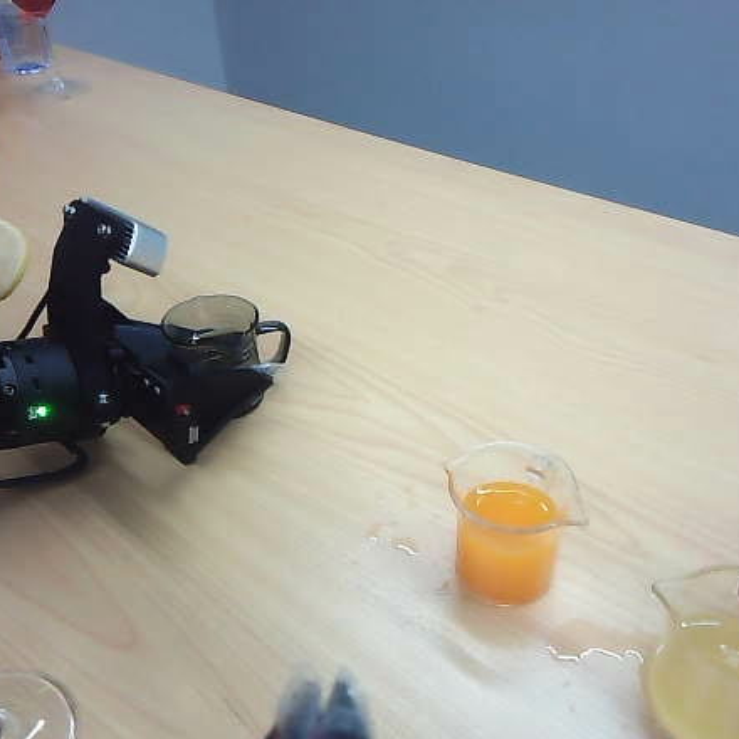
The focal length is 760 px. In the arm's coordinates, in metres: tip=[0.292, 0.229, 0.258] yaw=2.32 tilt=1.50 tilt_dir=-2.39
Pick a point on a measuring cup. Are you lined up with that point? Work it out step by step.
Measuring cup: at (210, 330)
Spot straight below the gripper: below the picture
Gap right in the picture: about -0.110 m
Gap up in the picture: about 0.334 m
Picture right, in the arm's axes = (cos(yaw), sin(yaw)) = (cos(2.32), sin(2.32)) = (-0.681, 0.732)
Picture up, in the arm's axes = (-sin(yaw), cos(yaw)) = (-0.732, -0.681)
Move = gap right * picture right + gap up * picture up = -0.110 * (-0.681, 0.732) + 0.334 * (-0.732, -0.681) = (-0.170, -0.308) m
Goal = tip + move = (0.292, 0.229) + (-0.170, -0.308) = (0.122, -0.079) m
Distance to move = sqrt((-0.170)^2 + (-0.308)^2) = 0.352 m
Lined up (within 0.02 m)? 0.352 >= 0.02, so no
